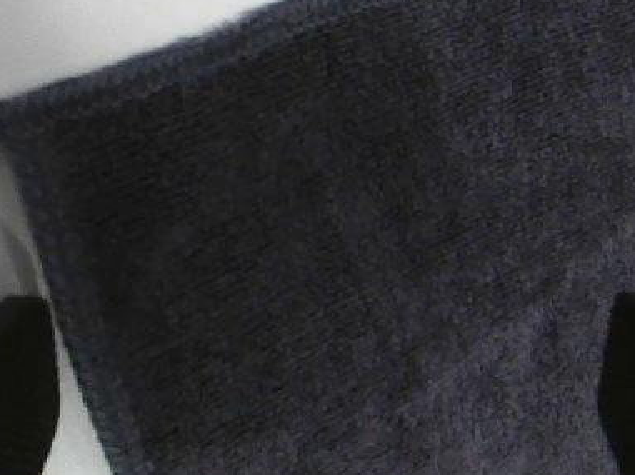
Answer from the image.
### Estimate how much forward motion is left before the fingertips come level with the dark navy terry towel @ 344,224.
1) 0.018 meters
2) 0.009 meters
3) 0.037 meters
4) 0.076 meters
3) 0.037 meters

